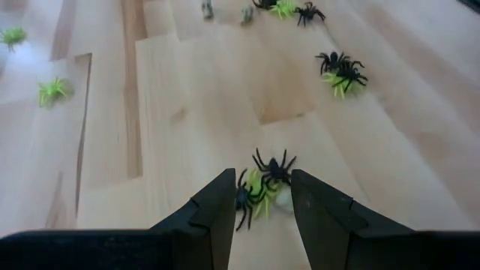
Question: How far forward, along the gripper's axis, is the small black spider at pixel (x=247, y=199) from the tips of the jaws (mm)? Reply in plain English.
Answer: Something like 28 mm.

Question: how far from the green spider at pixel (x=52, y=91) are the gripper tips right now
(in mm) Reply in plain English.
Answer: My estimate: 210 mm.

Question: Is the arm lined up on the small black spider at pixel (x=247, y=199), give or take 20 mm?
Answer: no

